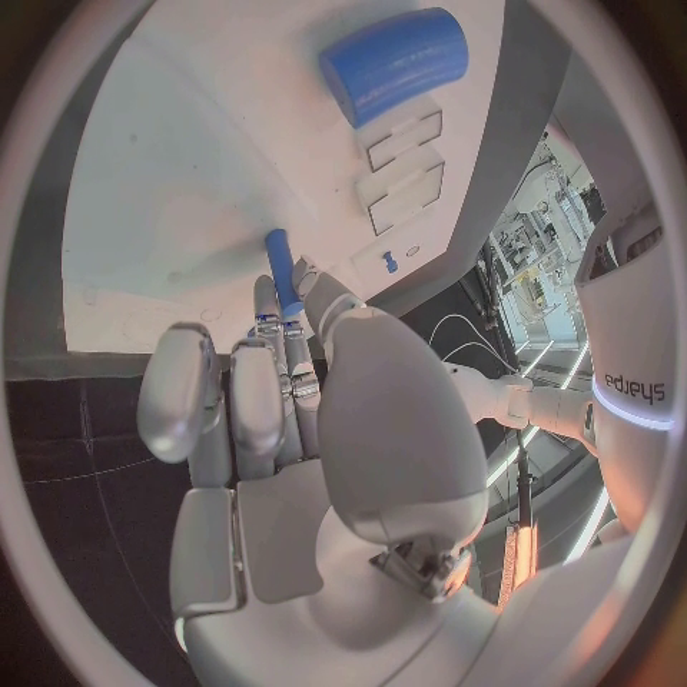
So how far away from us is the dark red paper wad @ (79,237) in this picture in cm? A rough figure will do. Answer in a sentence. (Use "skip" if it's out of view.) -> skip
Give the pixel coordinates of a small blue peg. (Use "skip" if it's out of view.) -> (279,271)
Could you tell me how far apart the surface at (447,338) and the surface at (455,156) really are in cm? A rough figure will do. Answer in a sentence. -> It's about 68 cm.
